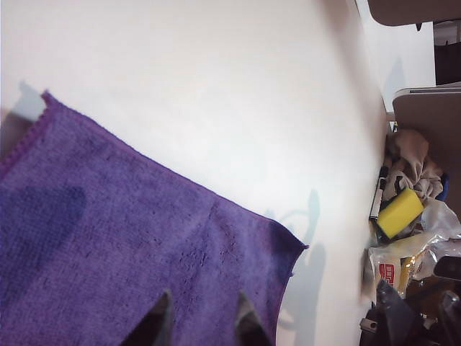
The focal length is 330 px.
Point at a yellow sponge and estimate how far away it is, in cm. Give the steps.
Position in the image: (396, 216)
Endpoints: (382, 229), (417, 196)
Span in the image = √((417 − 382)² + (229 − 196)²) = 48 px
Real span ≈ 10.5 cm
Depth = focal length × real span ÷ span in the image = 330 × 10.5 ÷ 48 = 72.2 cm
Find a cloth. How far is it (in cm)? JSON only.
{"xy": [413, 171], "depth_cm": 75.1}
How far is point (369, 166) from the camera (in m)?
0.679
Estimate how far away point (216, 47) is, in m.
0.244
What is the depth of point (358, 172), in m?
0.616
